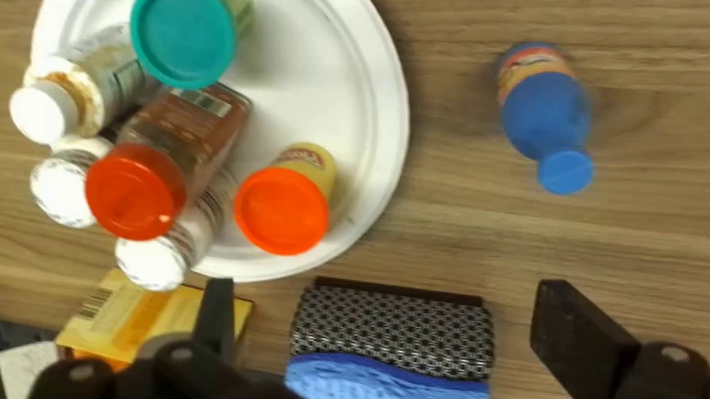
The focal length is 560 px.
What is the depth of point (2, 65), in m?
0.354
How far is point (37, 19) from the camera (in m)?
0.331
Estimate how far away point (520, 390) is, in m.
0.389
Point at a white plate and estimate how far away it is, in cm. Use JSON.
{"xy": [316, 69], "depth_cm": 30.4}
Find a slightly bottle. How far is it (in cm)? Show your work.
Position in the image: (85, 81)
Opposite edges: (60, 50), (96, 133)
Size in pixels = sqrt((96 - 60)^2 + (133 - 50)^2) = 90 px
Physical size ≈ 4.0 cm
Depth = focal length * physical size / size in pixels = 560 * 4.0 / 90 = 24.9 cm
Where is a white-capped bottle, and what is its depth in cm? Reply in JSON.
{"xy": [58, 176], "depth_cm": 28.0}
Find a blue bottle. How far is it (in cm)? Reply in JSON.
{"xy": [543, 100], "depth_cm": 21.4}
